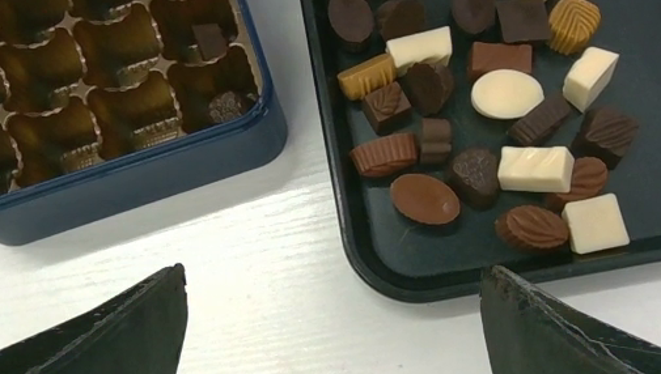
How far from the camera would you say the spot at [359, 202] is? about 30.8 centimetres
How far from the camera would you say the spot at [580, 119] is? about 31.9 centimetres
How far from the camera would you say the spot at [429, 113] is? about 31.6 centimetres
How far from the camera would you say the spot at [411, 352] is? about 28.9 centimetres
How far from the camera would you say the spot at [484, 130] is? about 32.0 centimetres
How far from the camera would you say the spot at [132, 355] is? about 10.7 centimetres
